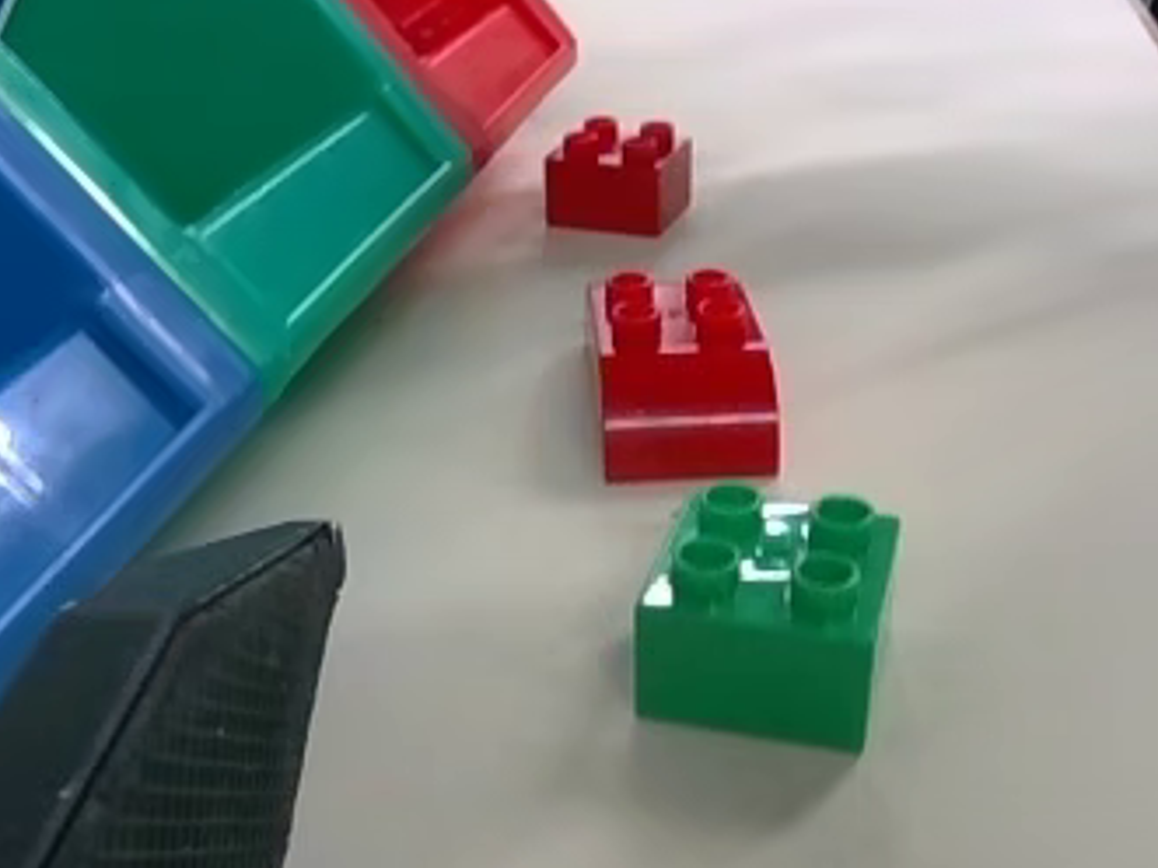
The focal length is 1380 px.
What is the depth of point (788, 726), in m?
0.189
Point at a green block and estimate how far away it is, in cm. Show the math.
Pixel: (764, 614)
Edges: (645, 591), (879, 631)
Apparent size = √((879 − 645)² + (631 − 591)²) = 237 px
Physical size ≈ 3.2 cm
Distance from the camera = focal length × physical size / apparent size = 1380 × 3.2 / 237 = 18.6 cm
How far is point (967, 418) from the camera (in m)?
0.277
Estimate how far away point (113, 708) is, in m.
0.068
